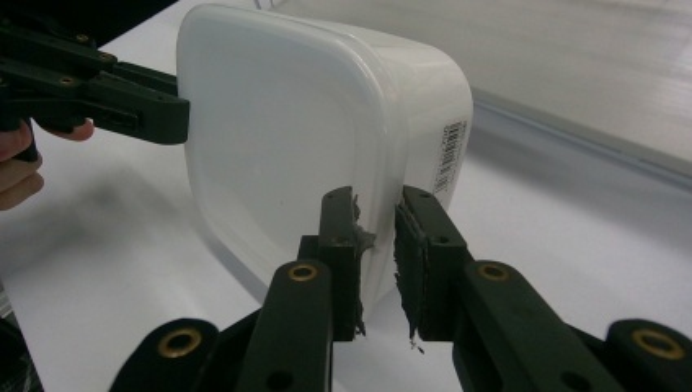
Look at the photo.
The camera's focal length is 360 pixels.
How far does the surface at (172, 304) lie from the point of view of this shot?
about 20.8 centimeters
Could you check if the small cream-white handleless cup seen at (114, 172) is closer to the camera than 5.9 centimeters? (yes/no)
not in frame
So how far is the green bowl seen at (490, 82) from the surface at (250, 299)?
not in frame
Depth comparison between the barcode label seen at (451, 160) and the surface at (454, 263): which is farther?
the barcode label seen at (451, 160)
